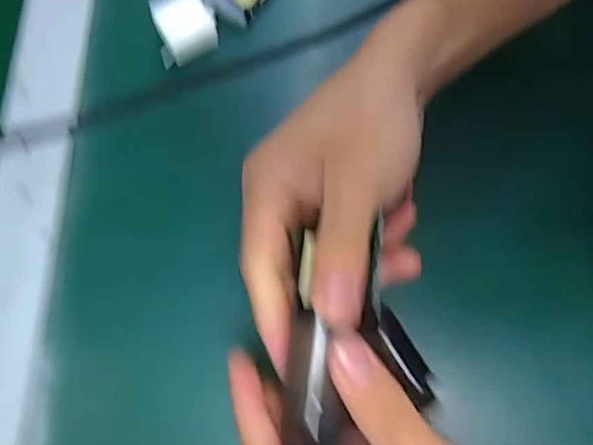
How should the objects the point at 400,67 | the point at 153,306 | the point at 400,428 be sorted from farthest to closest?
the point at 153,306, the point at 400,67, the point at 400,428

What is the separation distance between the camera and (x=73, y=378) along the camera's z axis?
1.076ft

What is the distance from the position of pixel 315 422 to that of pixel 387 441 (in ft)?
0.087

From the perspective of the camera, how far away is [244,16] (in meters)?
0.342

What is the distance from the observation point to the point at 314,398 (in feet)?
0.662

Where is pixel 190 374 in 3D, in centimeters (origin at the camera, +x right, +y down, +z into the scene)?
(-7.0, 9.8, 35.3)

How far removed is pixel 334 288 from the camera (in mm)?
201

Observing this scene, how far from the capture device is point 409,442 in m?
0.187

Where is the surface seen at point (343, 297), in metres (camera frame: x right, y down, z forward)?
(0.017, 0.027, 0.199)

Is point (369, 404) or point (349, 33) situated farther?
point (349, 33)

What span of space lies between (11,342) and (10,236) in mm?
68

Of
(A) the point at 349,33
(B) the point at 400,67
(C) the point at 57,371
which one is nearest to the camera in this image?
(B) the point at 400,67

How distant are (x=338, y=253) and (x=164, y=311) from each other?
0.638ft

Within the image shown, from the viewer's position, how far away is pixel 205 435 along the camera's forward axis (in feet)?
1.110

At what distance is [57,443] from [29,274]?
106 millimetres

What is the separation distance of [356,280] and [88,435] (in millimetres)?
212

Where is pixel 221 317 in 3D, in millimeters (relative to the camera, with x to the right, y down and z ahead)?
(-53, 65, 369)

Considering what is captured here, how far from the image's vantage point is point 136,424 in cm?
33.0

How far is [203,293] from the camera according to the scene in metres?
0.370

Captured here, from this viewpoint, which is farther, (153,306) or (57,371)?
(153,306)

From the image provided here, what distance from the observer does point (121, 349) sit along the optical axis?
34.5 cm

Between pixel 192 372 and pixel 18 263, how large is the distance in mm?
136

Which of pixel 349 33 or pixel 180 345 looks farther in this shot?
pixel 180 345
